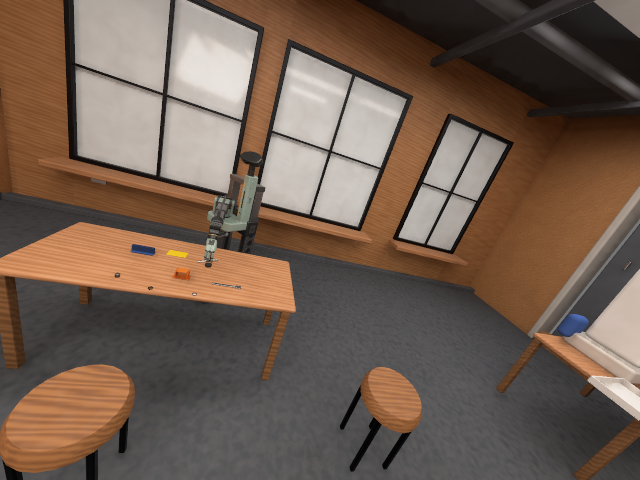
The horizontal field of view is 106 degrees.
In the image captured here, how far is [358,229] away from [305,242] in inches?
37.78

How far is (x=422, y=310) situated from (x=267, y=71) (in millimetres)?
4086

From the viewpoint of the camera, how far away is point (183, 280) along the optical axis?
157.8 cm

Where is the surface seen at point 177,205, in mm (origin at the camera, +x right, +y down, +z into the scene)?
(-2130, -516, 3604)

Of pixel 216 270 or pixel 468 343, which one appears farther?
pixel 468 343

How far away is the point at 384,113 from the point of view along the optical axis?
3.627 m

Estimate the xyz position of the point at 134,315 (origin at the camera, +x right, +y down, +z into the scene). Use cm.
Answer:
(-159.8, 65.0, 207.7)

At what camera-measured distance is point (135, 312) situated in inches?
83.00

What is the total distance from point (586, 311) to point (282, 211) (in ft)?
15.683

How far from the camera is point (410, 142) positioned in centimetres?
388.1

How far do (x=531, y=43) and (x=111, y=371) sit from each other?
4743 mm

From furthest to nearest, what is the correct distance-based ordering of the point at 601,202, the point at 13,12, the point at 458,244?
the point at 458,244 > the point at 601,202 > the point at 13,12

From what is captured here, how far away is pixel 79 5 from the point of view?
261.8cm

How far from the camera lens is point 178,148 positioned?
331.1cm

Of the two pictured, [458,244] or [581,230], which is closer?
[581,230]

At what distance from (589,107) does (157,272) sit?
17.444ft

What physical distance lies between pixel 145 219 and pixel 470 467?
4.583 meters

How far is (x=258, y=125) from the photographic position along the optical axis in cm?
339.0

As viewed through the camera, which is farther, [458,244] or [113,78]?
[458,244]

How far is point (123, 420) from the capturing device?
3.254ft

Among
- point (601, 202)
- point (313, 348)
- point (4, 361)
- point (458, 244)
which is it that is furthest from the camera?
point (458, 244)

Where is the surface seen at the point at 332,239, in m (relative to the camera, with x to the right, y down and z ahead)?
(0.223, -0.009, 4.304)

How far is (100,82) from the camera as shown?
2896 mm
